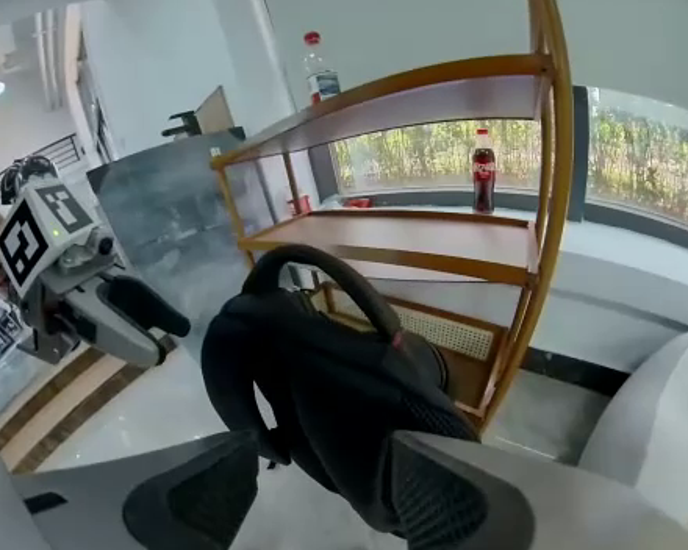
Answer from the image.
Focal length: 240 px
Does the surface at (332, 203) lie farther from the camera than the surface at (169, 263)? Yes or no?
yes
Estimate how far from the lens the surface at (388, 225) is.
53.4 cm
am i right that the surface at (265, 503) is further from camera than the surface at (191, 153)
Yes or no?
no
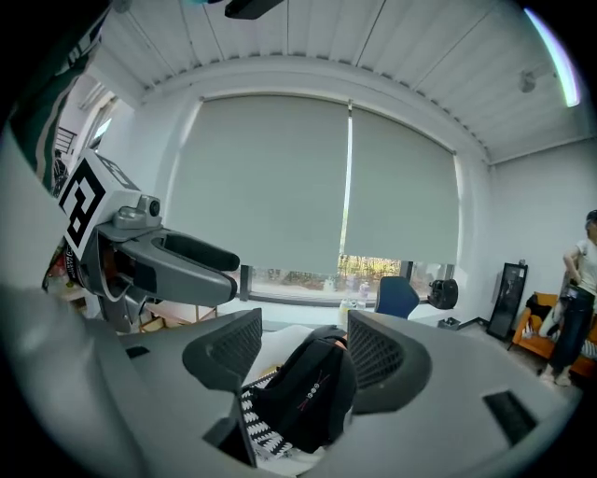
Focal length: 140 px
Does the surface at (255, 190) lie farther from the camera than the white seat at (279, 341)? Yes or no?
yes
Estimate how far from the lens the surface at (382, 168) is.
130.2 cm
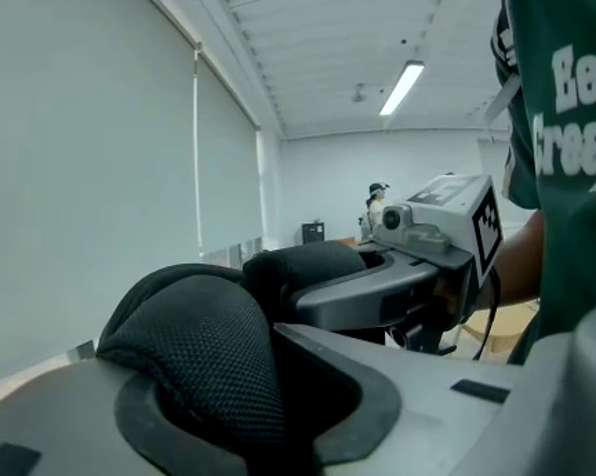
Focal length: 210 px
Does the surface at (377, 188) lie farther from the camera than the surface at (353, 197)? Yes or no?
no
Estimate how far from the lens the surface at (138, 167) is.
78.2 cm
